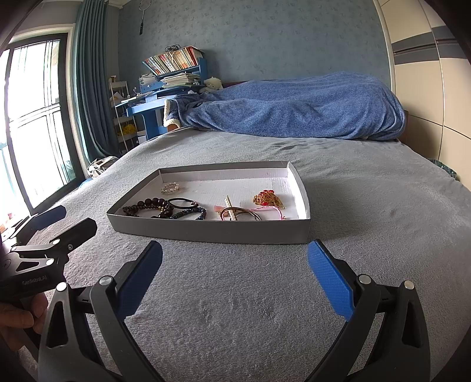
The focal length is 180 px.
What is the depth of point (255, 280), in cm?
16.3
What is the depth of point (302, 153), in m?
0.509
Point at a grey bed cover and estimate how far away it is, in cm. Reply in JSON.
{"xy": [367, 205], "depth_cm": 24.3}
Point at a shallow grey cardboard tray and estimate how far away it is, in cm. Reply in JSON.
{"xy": [212, 231], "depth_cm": 20.5}
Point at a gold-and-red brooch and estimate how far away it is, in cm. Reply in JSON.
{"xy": [268, 199], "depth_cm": 26.8}
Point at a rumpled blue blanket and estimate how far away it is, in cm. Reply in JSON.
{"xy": [294, 106], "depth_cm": 79.7}
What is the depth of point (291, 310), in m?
0.127
